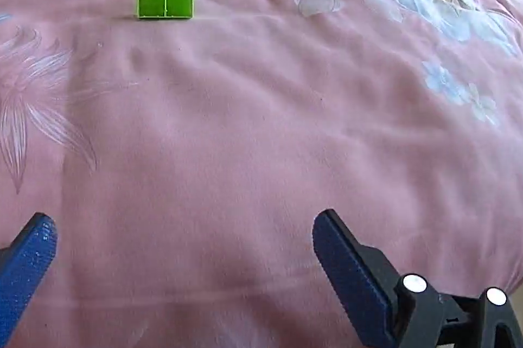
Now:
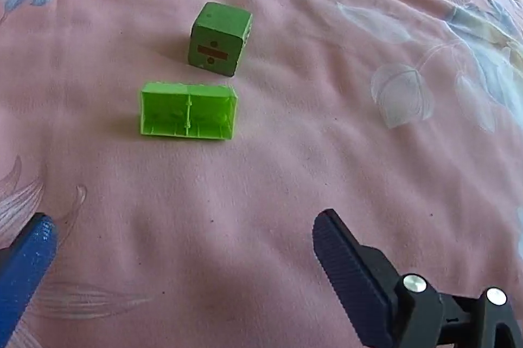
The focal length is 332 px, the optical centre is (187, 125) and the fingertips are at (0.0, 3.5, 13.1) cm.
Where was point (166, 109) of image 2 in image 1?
[151, 1]
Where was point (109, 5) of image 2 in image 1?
out of view
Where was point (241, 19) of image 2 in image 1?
out of view
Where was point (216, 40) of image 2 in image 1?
out of view
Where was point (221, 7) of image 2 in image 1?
out of view
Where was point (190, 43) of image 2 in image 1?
out of view
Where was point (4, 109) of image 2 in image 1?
[45, 21]
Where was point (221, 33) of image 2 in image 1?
out of view
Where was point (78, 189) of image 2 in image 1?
[98, 44]
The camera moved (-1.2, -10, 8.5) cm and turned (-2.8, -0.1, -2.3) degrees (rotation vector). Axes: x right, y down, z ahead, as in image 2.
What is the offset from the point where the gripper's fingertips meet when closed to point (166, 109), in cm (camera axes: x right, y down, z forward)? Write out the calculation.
Same point in image 1: (151, 1)
Lens distortion: too large to triangulate
Depth by eye ~ 15.1 cm
Right of the camera = (x - centre x) * depth / focal length = (166 - 187) * 15.1 / 332 = -1.0 cm
Down from the camera = (y - centre y) * depth / focal length = (109 - 125) * 15.1 / 332 = -0.7 cm
Offset = (right, down, depth) - fingertips = (-1.0, -0.7, 15.1) - (0.0, 3.5, 13.1) = (-1.0, -4.2, 2.0) cm
If I closed now, would that point be between the fingertips? no
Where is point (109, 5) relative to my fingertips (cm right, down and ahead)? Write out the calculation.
Same point in image 1: out of view, so can't triangulate
Depth by eye ~ 22.3 cm
Right of the camera ~ -5.6 cm
Down from the camera ~ -8.6 cm
Offset = (right, down, depth) - fingertips = (-5.6, -8.6, 22.3) - (0.0, 3.5, 13.1) = (-5.6, -12.1, 9.2) cm
If I closed now, would that point be between the fingertips? no
